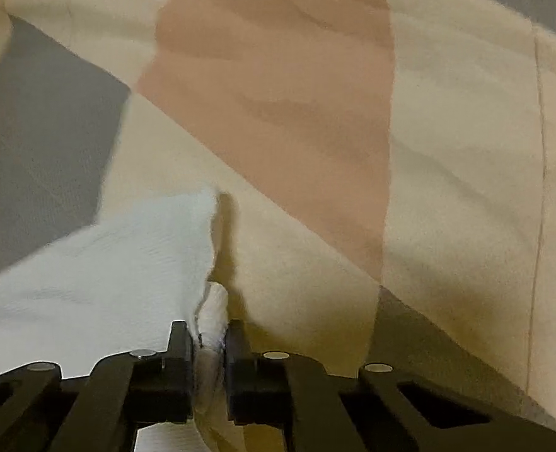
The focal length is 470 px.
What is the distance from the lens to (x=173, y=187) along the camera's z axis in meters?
0.177

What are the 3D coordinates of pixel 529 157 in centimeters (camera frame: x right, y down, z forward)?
(9.0, -2.4, 14.7)

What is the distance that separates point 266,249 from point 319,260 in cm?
1.9

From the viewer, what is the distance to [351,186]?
16.4 cm

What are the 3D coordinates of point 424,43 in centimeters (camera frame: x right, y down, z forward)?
(5.9, -7.0, 16.5)

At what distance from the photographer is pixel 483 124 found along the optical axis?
154 mm

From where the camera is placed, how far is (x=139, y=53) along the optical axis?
19.6 centimetres

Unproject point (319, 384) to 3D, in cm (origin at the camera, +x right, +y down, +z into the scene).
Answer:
(0.9, 3.2, 9.0)

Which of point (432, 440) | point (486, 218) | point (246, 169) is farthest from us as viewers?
point (246, 169)

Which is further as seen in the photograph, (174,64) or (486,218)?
(174,64)

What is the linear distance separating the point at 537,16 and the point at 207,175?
14.8 centimetres

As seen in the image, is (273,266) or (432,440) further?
(273,266)

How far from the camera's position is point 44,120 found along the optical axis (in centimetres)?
20.0

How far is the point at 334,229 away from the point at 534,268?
0.237 feet

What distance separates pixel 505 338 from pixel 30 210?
0.202 metres

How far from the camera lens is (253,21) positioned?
18.9 centimetres

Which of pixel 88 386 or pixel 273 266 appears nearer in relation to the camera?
pixel 88 386

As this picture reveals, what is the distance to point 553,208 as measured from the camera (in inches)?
5.54

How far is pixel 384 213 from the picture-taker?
0.159 m

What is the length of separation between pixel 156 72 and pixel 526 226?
0.525 ft

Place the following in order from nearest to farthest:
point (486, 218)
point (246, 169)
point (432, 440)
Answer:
1. point (432, 440)
2. point (486, 218)
3. point (246, 169)

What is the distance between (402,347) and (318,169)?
0.069m

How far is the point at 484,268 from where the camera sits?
14.5cm
